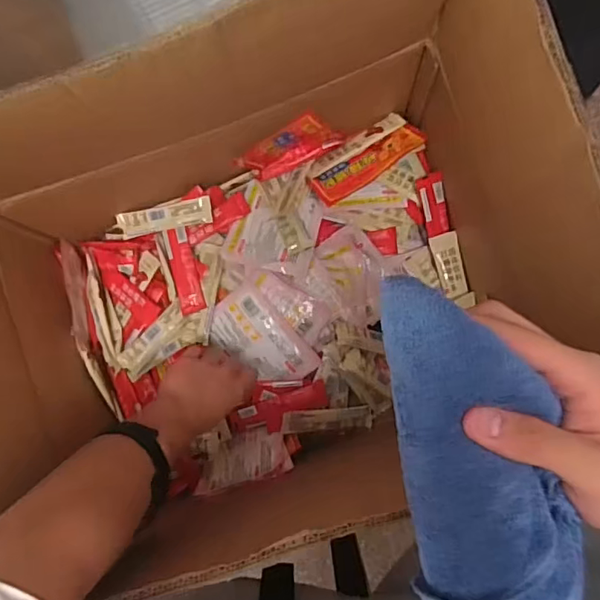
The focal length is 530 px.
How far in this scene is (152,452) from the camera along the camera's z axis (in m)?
0.459

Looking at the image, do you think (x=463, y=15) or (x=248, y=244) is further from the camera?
(x=248, y=244)

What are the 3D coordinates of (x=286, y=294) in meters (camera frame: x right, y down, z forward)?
(-0.019, -0.006, 0.706)

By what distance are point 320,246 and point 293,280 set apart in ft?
0.184

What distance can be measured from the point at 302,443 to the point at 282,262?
234 millimetres

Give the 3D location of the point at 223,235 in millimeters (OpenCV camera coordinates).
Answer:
(-106, -87, 733)

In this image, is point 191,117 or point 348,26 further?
point 191,117

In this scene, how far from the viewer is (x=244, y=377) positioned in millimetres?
636

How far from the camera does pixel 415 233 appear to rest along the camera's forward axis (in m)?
0.731

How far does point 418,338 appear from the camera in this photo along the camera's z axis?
10.46 inches

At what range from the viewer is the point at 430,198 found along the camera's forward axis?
68.5 cm

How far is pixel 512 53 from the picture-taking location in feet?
1.361

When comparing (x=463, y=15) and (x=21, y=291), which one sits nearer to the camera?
(x=463, y=15)

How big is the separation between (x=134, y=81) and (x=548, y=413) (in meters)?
0.360

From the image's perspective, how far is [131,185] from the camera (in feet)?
2.288

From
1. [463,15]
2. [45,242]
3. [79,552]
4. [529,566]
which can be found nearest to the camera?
[529,566]

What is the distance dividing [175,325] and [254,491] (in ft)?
0.804

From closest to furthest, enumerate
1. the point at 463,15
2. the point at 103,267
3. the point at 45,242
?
the point at 463,15 < the point at 45,242 < the point at 103,267

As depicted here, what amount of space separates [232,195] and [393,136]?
0.725 feet

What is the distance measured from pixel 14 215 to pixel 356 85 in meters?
0.429

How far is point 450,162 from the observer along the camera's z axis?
65.0 centimetres

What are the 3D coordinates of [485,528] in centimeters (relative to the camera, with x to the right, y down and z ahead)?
(8.9, 11.1, 25.5)

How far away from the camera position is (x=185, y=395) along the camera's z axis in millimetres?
556
